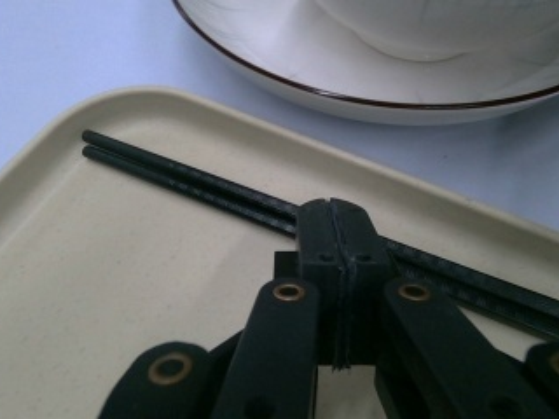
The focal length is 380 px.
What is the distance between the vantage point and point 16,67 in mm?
157

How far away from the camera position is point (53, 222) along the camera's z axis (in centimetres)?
12.1

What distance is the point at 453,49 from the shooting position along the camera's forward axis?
11.1cm

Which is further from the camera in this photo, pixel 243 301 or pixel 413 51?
pixel 413 51

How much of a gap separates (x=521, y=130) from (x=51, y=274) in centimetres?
16.1

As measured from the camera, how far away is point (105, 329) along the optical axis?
4.12 inches

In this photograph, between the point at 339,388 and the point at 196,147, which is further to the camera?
the point at 196,147

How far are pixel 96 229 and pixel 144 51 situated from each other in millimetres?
82

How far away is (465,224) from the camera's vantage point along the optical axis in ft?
0.359

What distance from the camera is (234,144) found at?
0.130 metres

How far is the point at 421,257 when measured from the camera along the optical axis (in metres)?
0.096

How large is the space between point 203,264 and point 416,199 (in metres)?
0.066

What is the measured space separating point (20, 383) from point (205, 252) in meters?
0.058

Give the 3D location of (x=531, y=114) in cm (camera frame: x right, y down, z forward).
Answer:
(9.2, -3.5, 13.5)

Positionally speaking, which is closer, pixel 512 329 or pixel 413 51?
pixel 512 329

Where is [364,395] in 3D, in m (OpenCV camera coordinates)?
(0.021, 0.047, 0.094)

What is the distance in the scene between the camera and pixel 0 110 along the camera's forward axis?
146 millimetres

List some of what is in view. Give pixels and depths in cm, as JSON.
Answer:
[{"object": "bowl", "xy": [442, 27], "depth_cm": 10.3}, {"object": "beige tray", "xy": [49, 262], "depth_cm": 11.4}]
